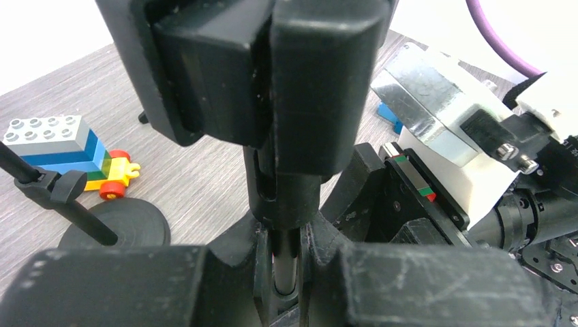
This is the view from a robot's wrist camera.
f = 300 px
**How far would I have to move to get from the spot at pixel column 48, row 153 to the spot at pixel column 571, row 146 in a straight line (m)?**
0.405 metres.

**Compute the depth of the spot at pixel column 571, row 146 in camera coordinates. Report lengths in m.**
0.136 metres.

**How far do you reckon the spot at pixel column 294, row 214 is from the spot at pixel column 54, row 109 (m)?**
0.503 metres.

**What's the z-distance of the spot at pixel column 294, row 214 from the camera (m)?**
0.092 metres.

